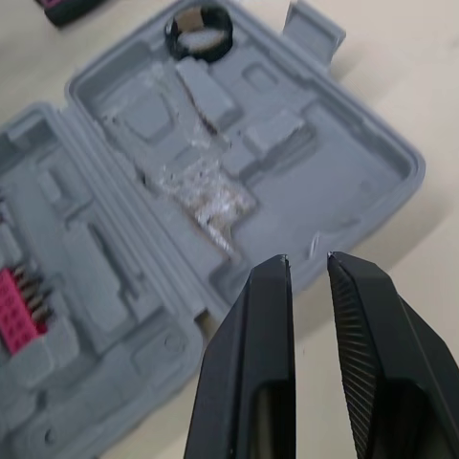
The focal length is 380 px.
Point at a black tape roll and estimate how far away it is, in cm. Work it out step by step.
Pixel: (207, 16)
Endpoints: (165, 33), (232, 33)
Size in the image = 232 - 165 = 67 px
True size ≈ 4.4 cm
Depth = focal length * true size / size in the image = 380 * 4.4 / 67 = 25.0 cm
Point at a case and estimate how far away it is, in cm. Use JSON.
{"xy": [181, 172], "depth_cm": 21.3}
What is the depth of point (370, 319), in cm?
6.7
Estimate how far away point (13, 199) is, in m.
0.227
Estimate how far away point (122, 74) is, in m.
0.251
